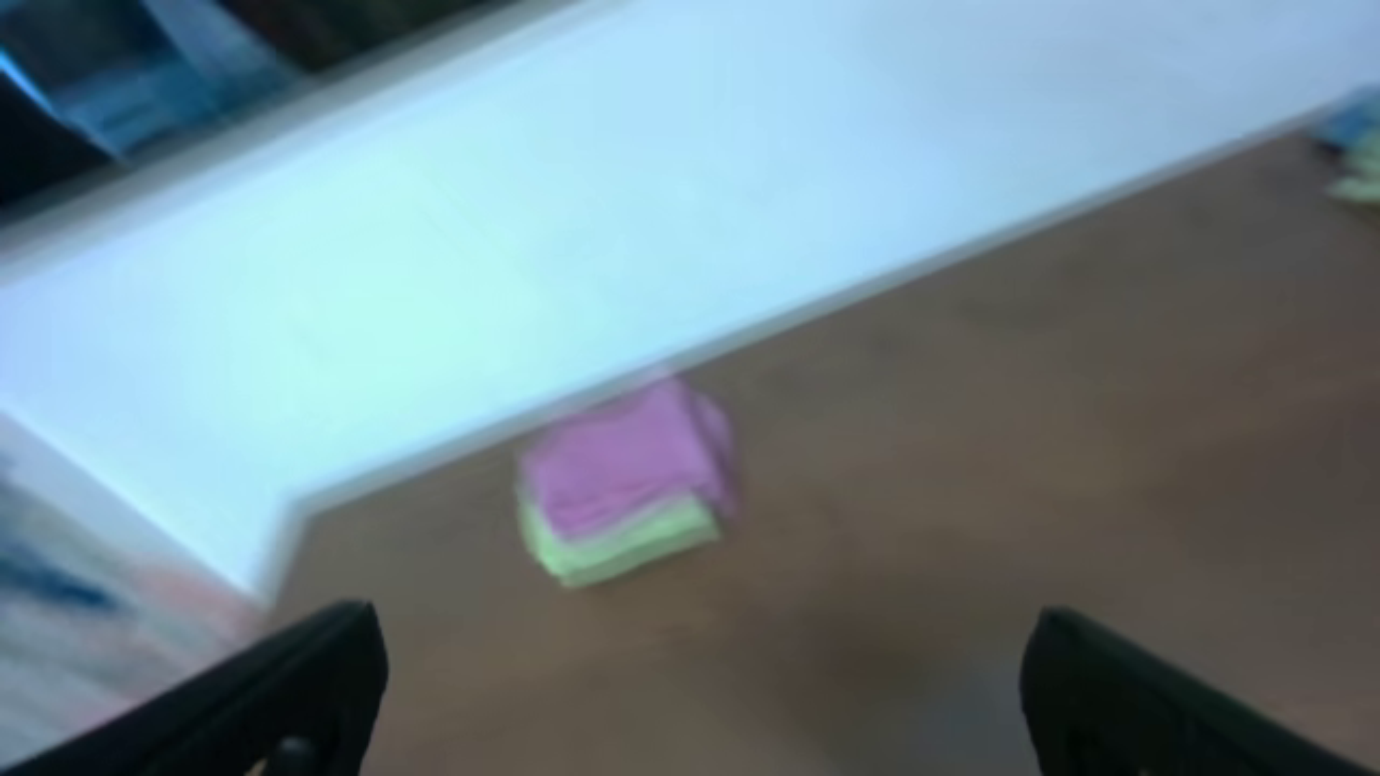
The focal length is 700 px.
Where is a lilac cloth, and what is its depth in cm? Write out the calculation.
Location: (630, 453)
Edges: (525, 474), (730, 441)
Size in the image = √((730 - 525)² + (474 - 441)²) = 208 px
True size ≈ 19.1 cm
Depth = focal length · true size / size in the image = 700 · 19.1 / 208 = 64.3 cm
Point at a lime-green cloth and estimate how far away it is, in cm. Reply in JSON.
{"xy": [673, 527], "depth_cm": 58.2}
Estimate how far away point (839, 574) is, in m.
0.537
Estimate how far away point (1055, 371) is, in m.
0.609
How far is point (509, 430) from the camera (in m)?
0.848
